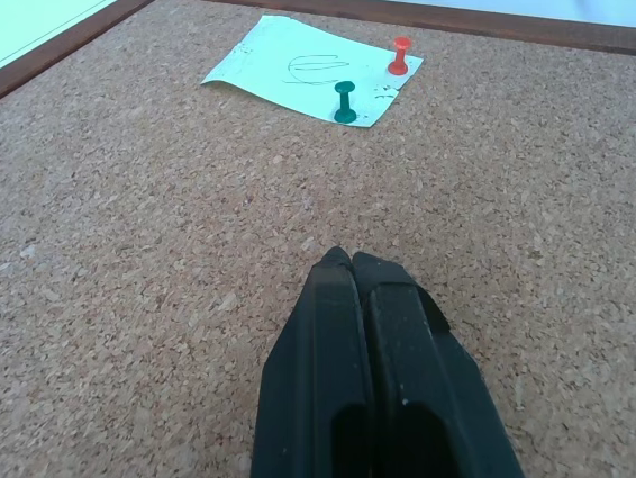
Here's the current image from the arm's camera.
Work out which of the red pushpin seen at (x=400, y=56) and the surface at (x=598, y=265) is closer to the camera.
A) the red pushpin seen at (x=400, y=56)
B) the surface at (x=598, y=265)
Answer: B)
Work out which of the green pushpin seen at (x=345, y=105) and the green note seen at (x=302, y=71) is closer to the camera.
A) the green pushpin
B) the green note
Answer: A)
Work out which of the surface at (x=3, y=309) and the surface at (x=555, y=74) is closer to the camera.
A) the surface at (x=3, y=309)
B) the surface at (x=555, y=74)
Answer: A)
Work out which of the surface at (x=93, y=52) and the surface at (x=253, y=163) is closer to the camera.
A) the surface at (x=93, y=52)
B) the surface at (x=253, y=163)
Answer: B)
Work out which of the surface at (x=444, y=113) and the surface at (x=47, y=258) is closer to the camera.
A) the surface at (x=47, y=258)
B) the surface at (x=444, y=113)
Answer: A)
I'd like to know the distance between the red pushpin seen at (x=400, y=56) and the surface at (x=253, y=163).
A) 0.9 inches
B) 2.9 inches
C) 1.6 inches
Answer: B)
